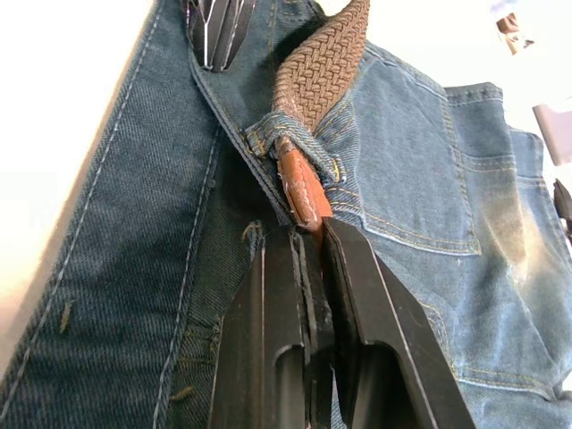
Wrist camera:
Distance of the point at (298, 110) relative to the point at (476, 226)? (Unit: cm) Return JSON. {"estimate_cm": 24.1}
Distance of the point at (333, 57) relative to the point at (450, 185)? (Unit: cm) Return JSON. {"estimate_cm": 19.5}
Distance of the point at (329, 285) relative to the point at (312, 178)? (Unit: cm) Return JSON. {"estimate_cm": 4.0}
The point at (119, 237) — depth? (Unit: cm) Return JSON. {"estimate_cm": 11.3}
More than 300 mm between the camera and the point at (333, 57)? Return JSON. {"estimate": false}
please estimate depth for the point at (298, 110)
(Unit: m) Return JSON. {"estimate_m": 0.141}
